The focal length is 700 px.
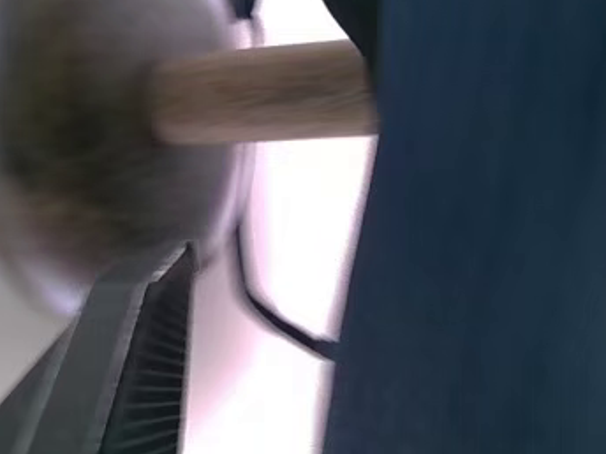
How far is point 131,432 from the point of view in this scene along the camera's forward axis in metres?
0.064

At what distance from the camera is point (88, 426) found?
0.059 metres

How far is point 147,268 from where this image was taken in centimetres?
7.9

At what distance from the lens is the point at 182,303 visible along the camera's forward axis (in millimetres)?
82

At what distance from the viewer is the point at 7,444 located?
0.195 ft
